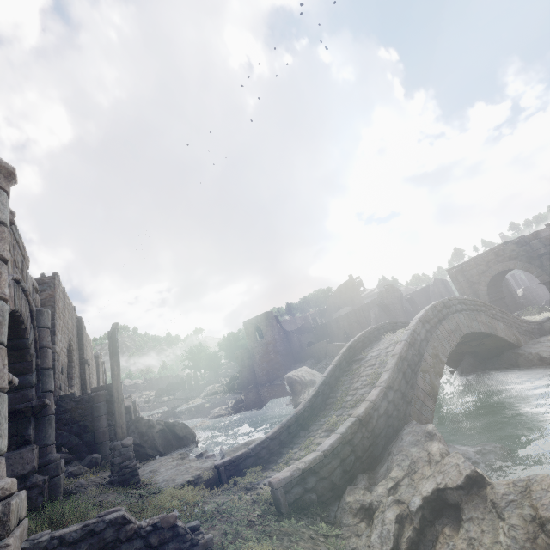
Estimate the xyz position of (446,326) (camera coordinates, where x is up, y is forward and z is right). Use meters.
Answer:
(-2.07, 11.13, 6.94)

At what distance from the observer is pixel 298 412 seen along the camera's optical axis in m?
10.5

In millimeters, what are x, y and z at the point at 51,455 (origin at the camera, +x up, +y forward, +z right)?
(-4785, 7309, -5927)

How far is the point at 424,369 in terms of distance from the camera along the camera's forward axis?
936 centimetres

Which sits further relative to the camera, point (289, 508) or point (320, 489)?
point (320, 489)

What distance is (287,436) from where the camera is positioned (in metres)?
9.97

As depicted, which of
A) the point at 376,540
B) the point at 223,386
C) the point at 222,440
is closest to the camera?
the point at 376,540

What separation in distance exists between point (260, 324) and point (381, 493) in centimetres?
4434

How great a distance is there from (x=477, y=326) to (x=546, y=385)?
11.8 ft

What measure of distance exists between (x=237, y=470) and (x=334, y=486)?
151 inches

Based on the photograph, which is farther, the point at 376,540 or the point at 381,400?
the point at 381,400

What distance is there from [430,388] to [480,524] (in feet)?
18.9

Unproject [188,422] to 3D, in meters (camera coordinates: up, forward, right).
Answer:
(-20.03, 37.38, -11.74)

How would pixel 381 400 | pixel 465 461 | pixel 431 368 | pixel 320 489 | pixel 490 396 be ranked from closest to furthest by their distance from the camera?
pixel 465 461 < pixel 320 489 < pixel 381 400 < pixel 431 368 < pixel 490 396

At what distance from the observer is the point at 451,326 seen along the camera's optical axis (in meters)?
11.3

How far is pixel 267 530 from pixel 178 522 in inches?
72.9

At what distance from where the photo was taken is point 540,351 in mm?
12422

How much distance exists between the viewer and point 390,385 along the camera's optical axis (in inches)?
330

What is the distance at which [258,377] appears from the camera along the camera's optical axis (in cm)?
4819

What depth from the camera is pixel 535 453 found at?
784 centimetres

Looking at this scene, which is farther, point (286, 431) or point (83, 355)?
point (83, 355)

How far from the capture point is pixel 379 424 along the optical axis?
299 inches

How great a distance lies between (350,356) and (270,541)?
9.43 m
